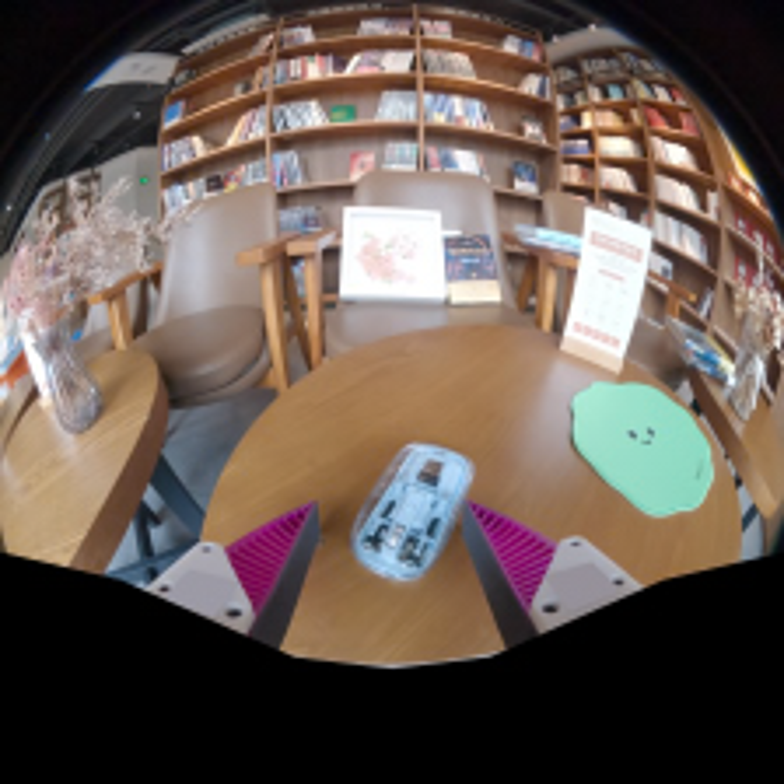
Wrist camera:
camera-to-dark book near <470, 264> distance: 81.6cm.
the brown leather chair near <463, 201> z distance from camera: 82.4cm.
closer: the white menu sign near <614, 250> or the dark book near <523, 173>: The white menu sign.
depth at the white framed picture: 81.8cm.
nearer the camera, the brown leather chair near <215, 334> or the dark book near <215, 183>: The brown leather chair.
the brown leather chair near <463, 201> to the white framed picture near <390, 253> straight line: 31.6cm.
